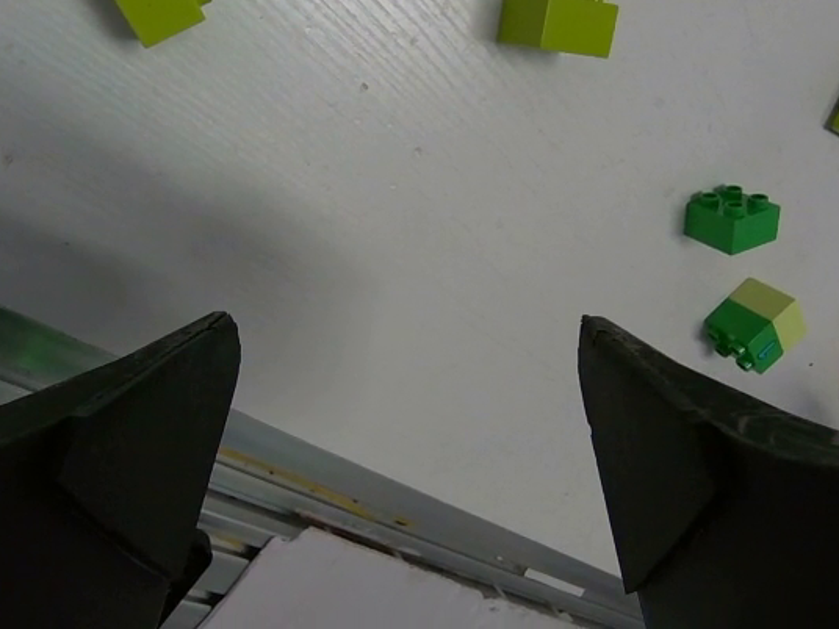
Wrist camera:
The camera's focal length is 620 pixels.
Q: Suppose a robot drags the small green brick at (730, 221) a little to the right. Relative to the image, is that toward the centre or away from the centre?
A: Away from the centre.
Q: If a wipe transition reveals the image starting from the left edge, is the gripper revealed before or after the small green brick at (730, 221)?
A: Before.
